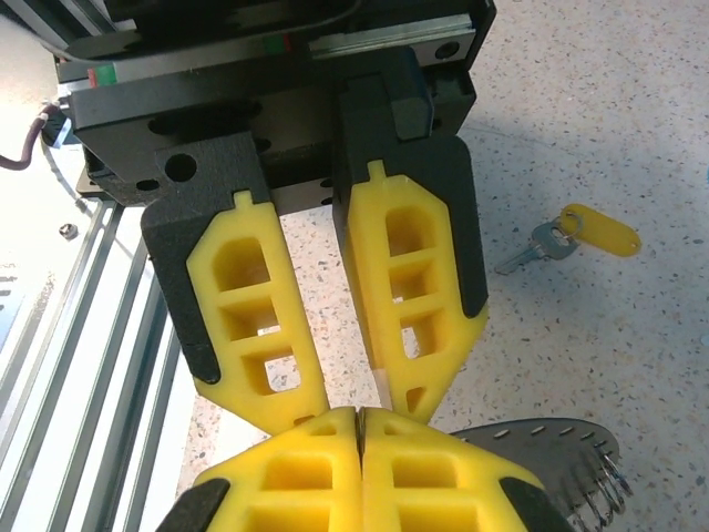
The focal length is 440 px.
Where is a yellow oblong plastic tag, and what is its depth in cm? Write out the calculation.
Position in the image: (589, 226)
Edges: (562, 213), (639, 249)
Size in pixels = sqrt((639 - 562)^2 + (249 - 213)^2) = 85 px
Physical size: about 4.9 cm
Depth = focal length * physical size / size in pixels = 440 * 4.9 / 85 = 25.4 cm
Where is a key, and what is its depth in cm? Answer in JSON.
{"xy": [550, 244], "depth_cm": 26.6}
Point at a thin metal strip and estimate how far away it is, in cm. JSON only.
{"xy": [20, 479], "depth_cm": 23.3}
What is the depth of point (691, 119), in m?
0.30
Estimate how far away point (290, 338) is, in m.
0.09
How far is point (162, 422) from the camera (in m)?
0.24
